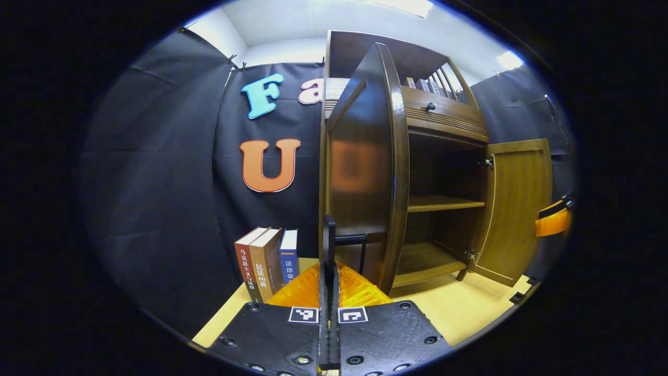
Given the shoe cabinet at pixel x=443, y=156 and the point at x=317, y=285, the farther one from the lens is the shoe cabinet at pixel x=443, y=156.
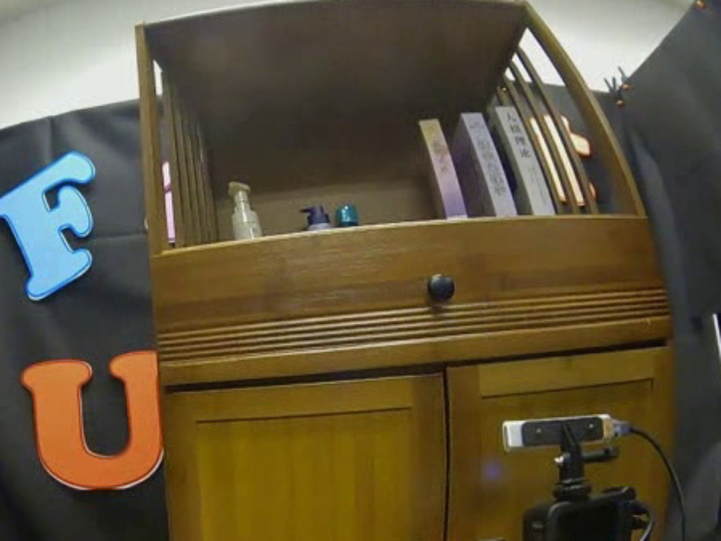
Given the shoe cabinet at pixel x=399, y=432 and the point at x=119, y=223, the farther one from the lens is the point at x=119, y=223.
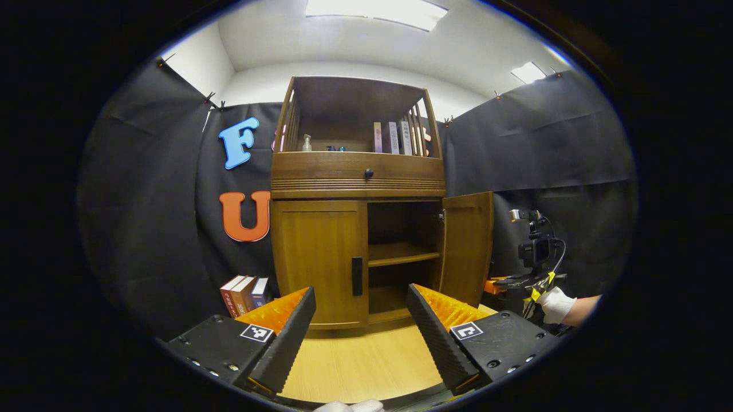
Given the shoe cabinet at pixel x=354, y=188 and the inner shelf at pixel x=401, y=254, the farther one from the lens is the inner shelf.
